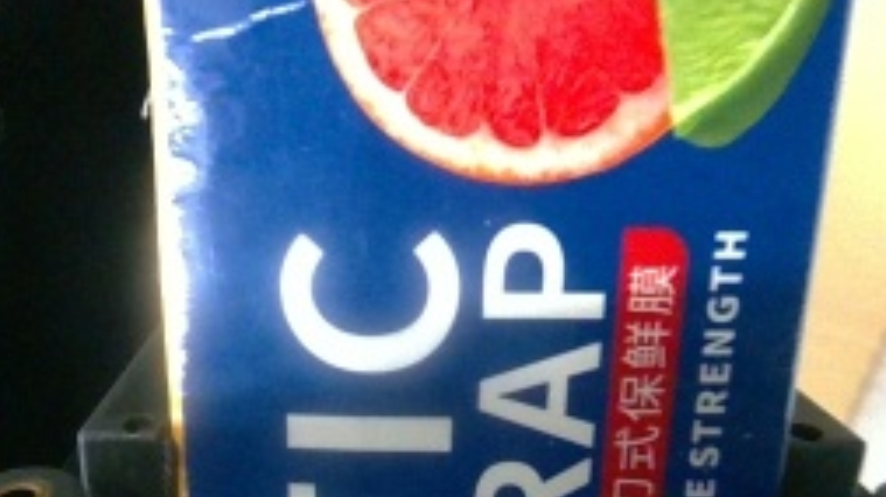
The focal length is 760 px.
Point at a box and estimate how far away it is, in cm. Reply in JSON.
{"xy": [488, 299], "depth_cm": 6.5}
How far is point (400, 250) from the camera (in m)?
0.06
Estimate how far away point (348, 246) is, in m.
0.07
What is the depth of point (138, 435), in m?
0.07
